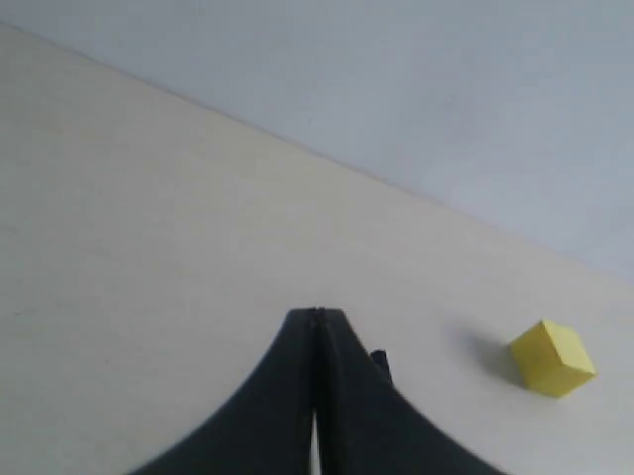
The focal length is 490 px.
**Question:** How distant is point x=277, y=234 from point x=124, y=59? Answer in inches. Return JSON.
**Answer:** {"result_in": 11.5}

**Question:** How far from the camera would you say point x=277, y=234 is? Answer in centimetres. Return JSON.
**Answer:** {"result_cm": 54.8}

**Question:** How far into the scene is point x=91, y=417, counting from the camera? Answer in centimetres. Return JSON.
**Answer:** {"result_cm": 32.5}

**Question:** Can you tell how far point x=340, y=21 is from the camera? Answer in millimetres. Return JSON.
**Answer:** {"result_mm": 587}

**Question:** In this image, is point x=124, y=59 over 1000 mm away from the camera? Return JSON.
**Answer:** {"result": false}

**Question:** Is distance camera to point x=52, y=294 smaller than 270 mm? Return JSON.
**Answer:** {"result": false}

